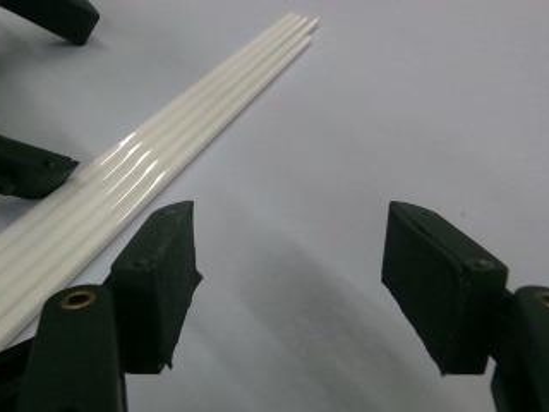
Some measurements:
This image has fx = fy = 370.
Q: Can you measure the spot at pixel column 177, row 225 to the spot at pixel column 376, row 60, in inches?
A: 5.9 inches.
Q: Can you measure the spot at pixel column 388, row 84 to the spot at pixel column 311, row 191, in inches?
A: 2.8 inches.
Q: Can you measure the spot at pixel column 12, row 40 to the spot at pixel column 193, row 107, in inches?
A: 4.6 inches.
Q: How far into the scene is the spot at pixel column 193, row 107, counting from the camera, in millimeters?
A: 168 millimeters.
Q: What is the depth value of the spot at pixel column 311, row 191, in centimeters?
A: 14.9 centimeters.
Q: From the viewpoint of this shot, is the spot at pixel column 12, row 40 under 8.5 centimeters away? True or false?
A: False.
